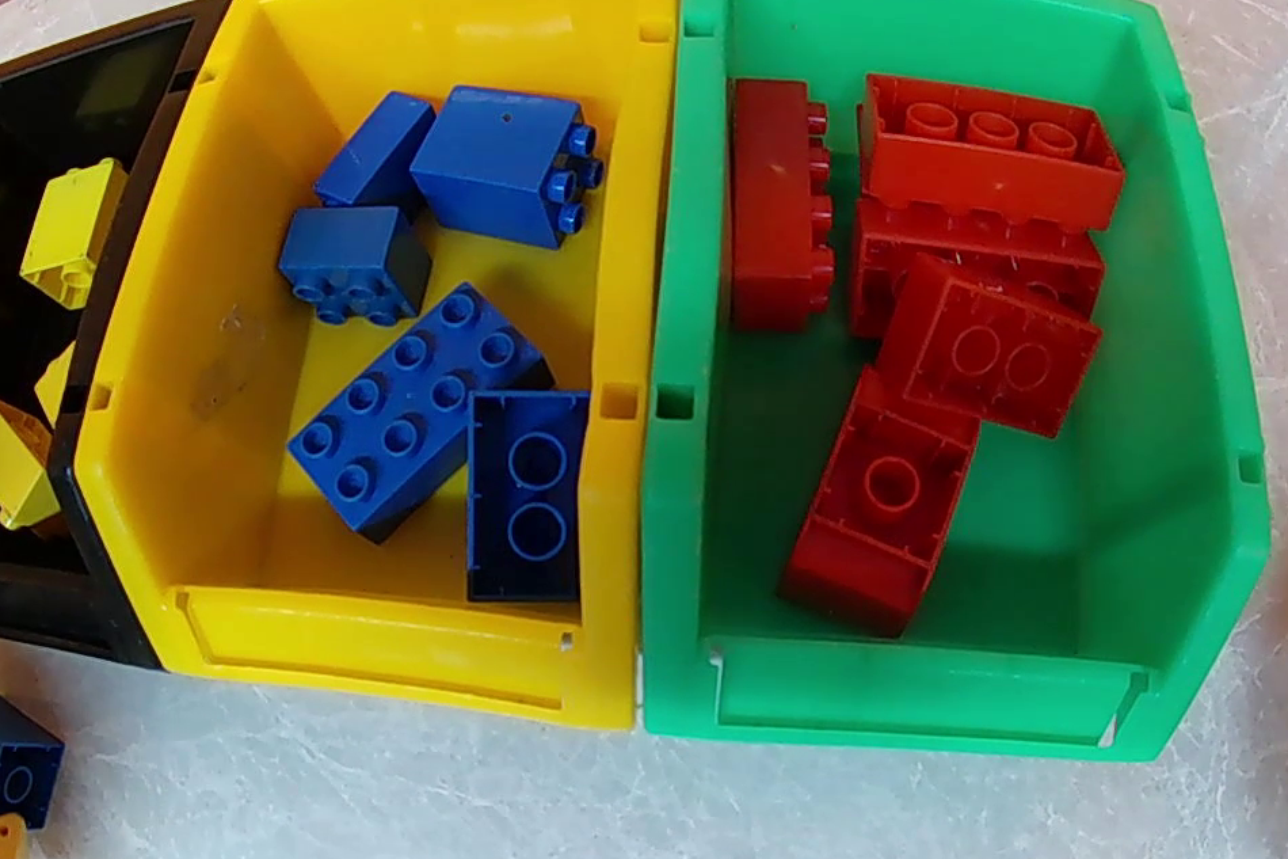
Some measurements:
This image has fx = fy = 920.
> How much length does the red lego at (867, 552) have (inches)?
2.1 inches, roughly.
